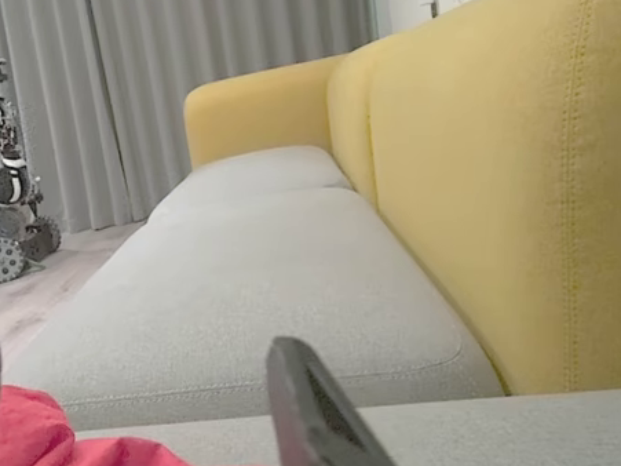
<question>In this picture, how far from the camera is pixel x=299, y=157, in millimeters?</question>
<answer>2512mm</answer>
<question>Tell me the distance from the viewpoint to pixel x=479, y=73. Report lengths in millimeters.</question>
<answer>796mm</answer>
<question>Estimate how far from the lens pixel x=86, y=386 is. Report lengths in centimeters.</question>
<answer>70.3cm</answer>
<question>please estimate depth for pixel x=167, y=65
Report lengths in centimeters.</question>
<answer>371.6cm</answer>
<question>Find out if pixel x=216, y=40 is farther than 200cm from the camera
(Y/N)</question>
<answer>Y</answer>
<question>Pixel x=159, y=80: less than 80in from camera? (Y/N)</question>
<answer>N</answer>
